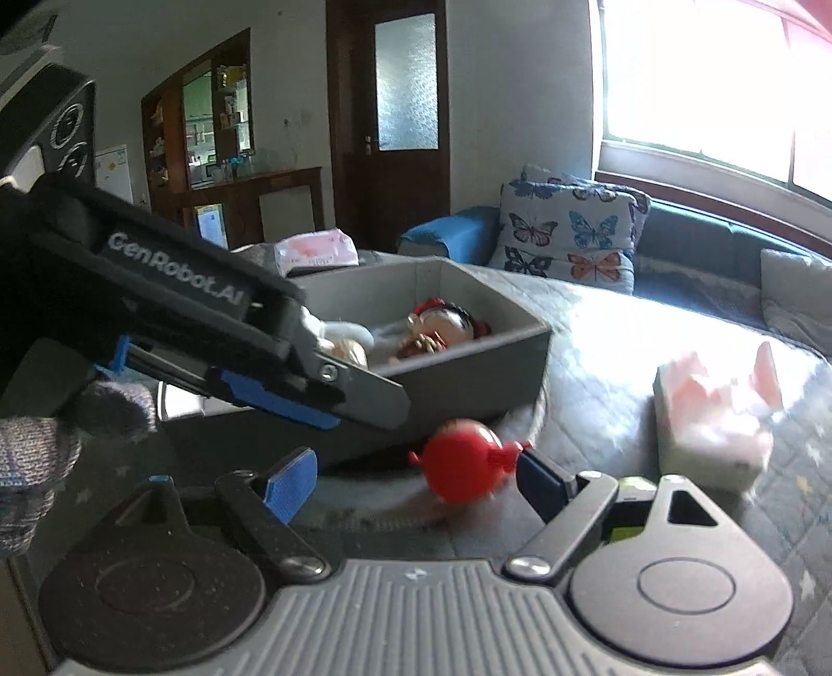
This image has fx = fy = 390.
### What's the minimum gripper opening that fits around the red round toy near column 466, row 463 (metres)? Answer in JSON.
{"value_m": 0.050}

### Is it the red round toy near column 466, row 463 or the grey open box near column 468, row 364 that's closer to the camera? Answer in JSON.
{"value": "red round toy"}

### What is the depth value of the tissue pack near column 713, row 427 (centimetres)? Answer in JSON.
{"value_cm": 19.3}

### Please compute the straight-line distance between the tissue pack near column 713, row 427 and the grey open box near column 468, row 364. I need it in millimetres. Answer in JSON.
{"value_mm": 176}

